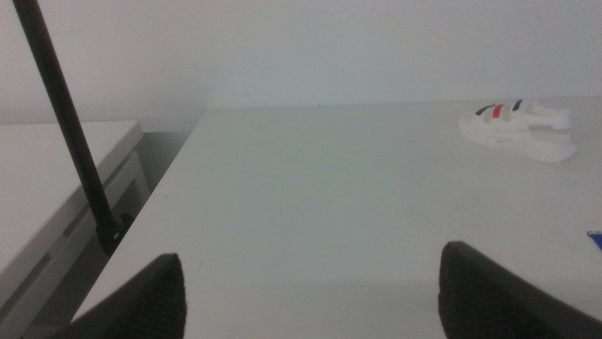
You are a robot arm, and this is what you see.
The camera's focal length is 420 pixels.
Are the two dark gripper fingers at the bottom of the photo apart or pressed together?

They are apart, with a wide gap between them.

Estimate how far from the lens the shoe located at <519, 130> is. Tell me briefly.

46.8 centimeters, roughly.

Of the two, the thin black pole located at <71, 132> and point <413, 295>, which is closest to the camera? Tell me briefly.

Closer: point <413, 295>

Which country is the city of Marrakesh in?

Marrakesh is in Morocco.

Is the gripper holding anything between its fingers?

No, there is nothing between the gripper's fingers.

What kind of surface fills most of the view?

A plain, pale tabletop

